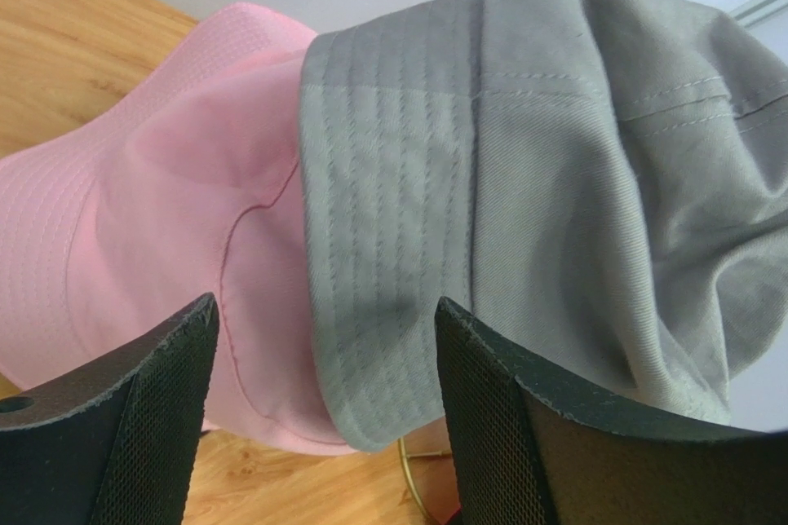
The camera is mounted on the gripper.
Input: In terms of horizontal position, is the pink hat at pixel (133, 218) to the right of the gripper?
Output: no
Input: Which way must the grey hat at pixel (564, 134) move to reach the pink hat at pixel (133, 218), left or right?
Output: left
Input: Against the grey hat at pixel (564, 134), is the pink hat at pixel (133, 218) farther from or nearer to the camera? Reply farther or closer.
Output: farther
Input: Which vertical direction in the frame gets the grey hat at pixel (564, 134) over to the pink hat at pixel (133, 218)?
Output: down
